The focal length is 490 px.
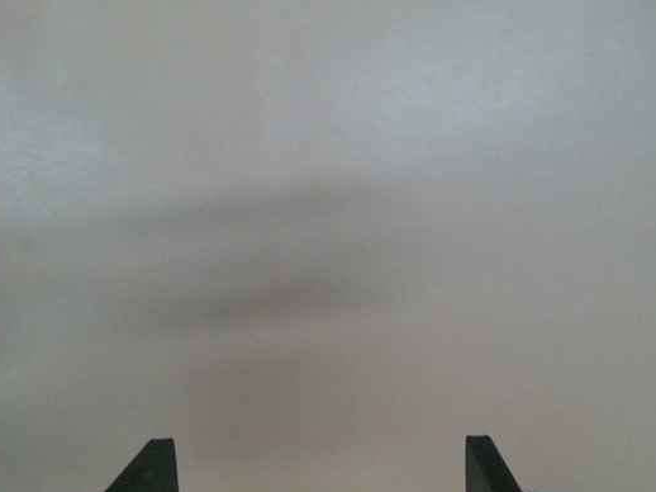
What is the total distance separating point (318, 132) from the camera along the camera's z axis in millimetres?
542

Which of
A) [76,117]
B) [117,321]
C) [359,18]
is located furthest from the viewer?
[117,321]

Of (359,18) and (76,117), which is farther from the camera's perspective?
(76,117)

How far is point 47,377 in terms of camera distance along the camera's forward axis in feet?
2.074

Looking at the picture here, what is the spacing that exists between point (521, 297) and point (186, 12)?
0.483m

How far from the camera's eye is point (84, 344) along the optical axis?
2.031ft

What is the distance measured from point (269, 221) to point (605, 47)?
15.80 inches

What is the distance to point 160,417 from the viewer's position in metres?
0.631

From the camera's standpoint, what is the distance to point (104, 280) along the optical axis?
0.599 metres

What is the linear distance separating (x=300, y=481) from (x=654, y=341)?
47.4 cm

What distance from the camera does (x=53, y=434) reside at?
647 mm

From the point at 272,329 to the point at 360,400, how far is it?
0.464ft

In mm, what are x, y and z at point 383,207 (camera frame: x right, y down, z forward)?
(63, -43, 554)

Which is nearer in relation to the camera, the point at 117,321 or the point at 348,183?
the point at 348,183

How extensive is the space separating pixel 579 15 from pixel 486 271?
0.925 feet

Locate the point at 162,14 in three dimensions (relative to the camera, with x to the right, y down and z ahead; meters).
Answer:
(-0.172, -0.242, 0.528)

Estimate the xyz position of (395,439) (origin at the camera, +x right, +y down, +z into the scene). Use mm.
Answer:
(87, 247, 613)

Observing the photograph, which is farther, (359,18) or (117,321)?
(117,321)

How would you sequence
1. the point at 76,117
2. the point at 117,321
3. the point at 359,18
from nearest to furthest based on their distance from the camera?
the point at 359,18, the point at 76,117, the point at 117,321

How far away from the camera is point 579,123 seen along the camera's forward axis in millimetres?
512

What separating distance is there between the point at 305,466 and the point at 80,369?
1.023 ft

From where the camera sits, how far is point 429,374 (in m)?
0.591

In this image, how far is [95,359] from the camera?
0.622 metres
